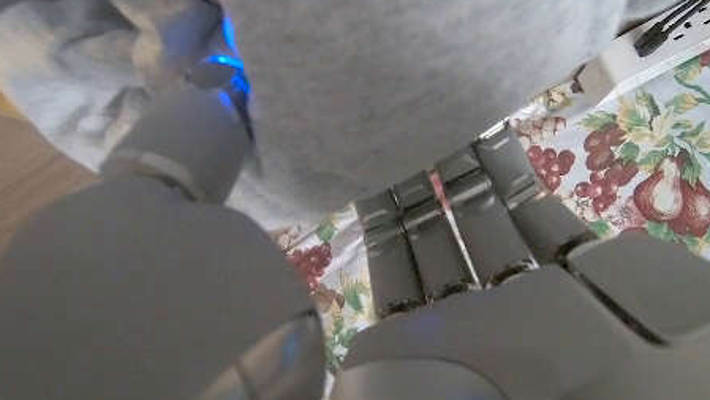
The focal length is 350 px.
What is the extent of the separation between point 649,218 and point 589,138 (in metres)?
0.11

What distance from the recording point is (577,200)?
0.39 metres

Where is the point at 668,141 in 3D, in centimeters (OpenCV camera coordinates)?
(38.2, -6.6, 37.6)

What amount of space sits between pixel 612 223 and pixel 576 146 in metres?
0.10

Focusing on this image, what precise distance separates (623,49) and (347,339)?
44.2cm

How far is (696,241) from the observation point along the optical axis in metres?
0.35

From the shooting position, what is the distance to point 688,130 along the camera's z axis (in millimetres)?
371

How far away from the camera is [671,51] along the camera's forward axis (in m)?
0.32

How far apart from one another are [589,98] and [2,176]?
0.50m

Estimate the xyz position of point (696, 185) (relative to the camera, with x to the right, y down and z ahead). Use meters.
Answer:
(0.409, -0.016, 0.361)

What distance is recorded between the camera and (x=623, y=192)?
1.249ft

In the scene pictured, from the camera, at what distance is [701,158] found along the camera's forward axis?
36.3 cm

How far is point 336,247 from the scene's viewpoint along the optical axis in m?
0.49

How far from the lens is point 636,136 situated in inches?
15.17

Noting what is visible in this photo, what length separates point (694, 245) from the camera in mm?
353

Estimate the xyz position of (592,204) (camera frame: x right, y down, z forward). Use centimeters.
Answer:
(29.1, 0.5, 38.8)
